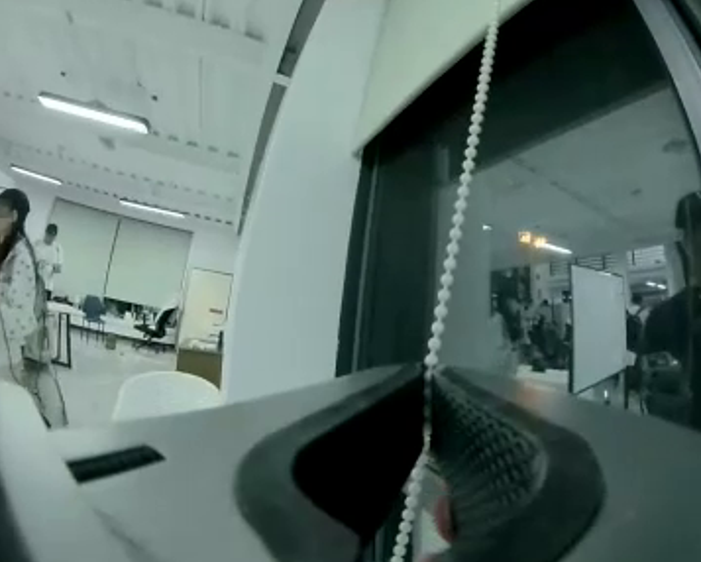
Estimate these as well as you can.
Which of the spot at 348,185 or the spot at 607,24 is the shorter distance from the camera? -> The spot at 607,24
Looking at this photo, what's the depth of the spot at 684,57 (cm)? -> 11.2 cm
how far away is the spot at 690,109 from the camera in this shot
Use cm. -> 12.2 cm
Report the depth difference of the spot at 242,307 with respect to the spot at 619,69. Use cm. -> 48.2 cm
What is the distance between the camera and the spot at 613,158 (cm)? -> 22.0 cm
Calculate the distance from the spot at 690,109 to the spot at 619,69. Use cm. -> 11.8 cm
